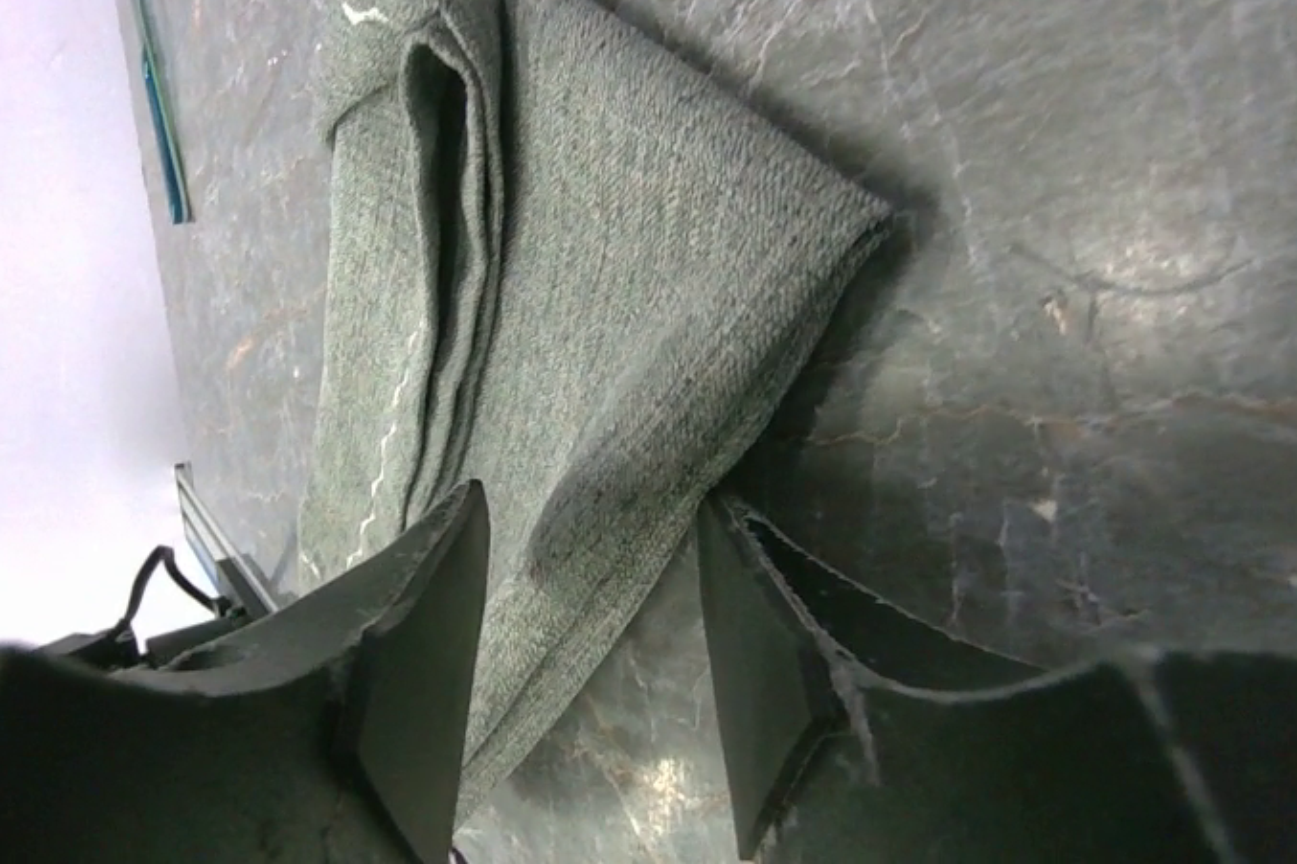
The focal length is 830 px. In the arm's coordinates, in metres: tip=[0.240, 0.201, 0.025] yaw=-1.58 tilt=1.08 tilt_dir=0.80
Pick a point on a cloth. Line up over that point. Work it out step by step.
Cloth: pixel (596, 242)
Spot straight below the gripper: (617, 493)
Error right in the image ≈ -0.018 m
Error up in the image ≈ 0.045 m
Image right, in the arm's axes = (cos(yaw), sin(yaw)) = (cos(-1.58), sin(-1.58)) = (-0.009, -1.000)
Image up, in the arm's axes = (-sin(yaw), cos(yaw)) = (1.000, -0.009)
Move = error right × image right + error up × image up = -0.018 × (-0.009, -1.000) + 0.045 × (1.000, -0.009) = (0.045, 0.018) m
Goal = tip + move = (0.240, 0.201) + (0.045, 0.018) = (0.285, 0.219) m
Length of the move = √(0.045² + 0.018²) = 0.048 m
Lined up already (within 0.02 m)? 0.048 ≥ 0.02, so no
